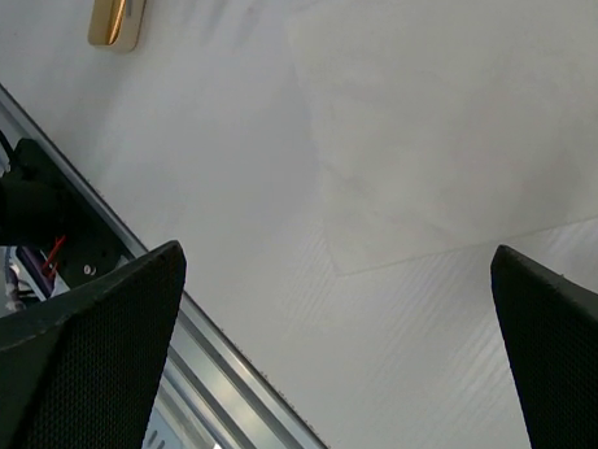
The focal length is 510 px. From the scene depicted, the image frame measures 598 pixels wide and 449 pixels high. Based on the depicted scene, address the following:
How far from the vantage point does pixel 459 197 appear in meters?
0.300

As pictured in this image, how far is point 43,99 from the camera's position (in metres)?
0.553

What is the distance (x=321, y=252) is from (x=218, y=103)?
0.153 m

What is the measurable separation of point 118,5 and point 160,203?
0.633ft

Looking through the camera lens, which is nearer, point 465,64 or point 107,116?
point 465,64

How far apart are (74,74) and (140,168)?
14.7 centimetres

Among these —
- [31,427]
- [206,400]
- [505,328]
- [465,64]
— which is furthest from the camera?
[206,400]

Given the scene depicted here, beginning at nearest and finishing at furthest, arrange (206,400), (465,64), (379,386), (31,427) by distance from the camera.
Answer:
(31,427)
(465,64)
(379,386)
(206,400)

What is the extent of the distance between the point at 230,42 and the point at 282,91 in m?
0.071

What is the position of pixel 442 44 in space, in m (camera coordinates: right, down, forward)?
(0.091, -0.113, 0.307)

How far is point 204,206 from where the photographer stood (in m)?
0.416

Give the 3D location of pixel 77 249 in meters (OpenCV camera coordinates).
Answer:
(-0.204, 0.022, 0.491)

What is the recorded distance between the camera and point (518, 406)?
27.9 cm

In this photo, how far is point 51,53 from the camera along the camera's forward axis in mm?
549

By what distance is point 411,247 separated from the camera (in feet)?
1.037

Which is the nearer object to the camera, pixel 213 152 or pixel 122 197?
pixel 213 152

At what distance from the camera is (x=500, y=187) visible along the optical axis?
0.939ft

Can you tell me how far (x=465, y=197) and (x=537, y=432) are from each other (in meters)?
0.200

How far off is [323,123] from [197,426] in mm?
252

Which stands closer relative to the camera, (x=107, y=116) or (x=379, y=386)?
(x=379, y=386)

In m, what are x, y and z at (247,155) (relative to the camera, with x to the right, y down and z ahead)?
(-0.039, -0.054, 0.394)

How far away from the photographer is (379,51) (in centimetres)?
33.2

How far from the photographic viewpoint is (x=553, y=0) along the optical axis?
0.270 meters
